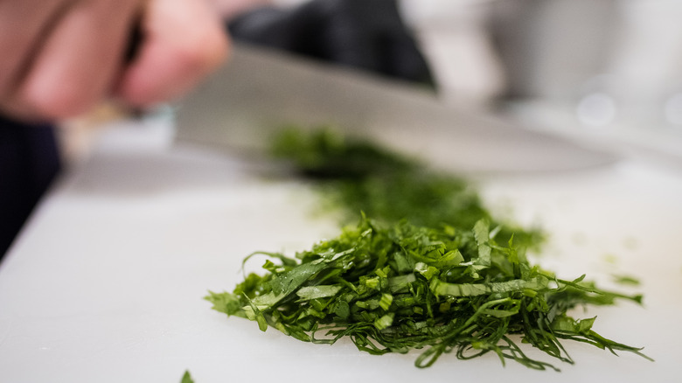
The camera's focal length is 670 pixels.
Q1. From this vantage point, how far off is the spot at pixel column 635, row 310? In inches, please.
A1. Approx. 7 in.

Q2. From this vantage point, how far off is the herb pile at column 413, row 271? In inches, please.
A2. Approx. 7 in.

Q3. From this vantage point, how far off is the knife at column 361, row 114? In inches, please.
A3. Approx. 13 in.

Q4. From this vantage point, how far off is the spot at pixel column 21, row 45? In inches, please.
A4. Approx. 9 in.

